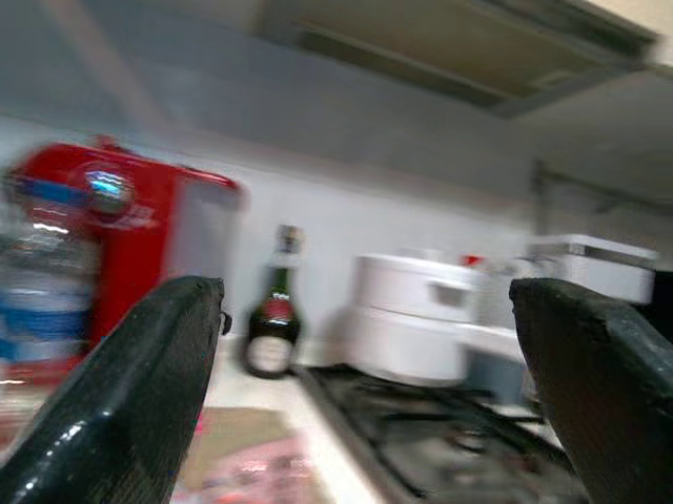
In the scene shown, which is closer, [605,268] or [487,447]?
[487,447]

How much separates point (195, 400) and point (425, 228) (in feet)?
2.644

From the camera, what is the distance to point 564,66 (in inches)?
27.95

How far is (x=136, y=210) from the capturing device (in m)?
0.488

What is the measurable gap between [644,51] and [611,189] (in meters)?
0.424

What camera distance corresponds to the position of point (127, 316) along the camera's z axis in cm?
7.0

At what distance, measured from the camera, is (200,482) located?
26.4 centimetres

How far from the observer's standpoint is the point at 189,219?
0.511 m

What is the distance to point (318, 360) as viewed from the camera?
759mm

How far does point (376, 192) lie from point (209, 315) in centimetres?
75.6

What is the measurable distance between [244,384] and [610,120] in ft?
2.783

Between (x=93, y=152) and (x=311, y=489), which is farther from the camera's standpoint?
(x=93, y=152)

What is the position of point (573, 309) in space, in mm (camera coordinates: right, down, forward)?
(44, 12, 75)

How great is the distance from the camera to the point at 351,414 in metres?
0.523

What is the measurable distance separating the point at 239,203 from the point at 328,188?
0.876ft

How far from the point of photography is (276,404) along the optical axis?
21.47 inches

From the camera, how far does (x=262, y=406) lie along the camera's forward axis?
0.534 metres

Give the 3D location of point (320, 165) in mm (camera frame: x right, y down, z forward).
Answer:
(-22, -150, 800)

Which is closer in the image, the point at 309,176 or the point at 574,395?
the point at 574,395

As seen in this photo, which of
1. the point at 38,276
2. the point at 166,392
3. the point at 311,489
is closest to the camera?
the point at 166,392

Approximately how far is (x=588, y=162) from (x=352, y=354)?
743mm

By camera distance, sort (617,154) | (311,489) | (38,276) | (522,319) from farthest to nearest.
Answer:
(617,154), (311,489), (38,276), (522,319)

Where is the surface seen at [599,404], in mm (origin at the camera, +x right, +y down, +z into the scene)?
(44, 26, 68)
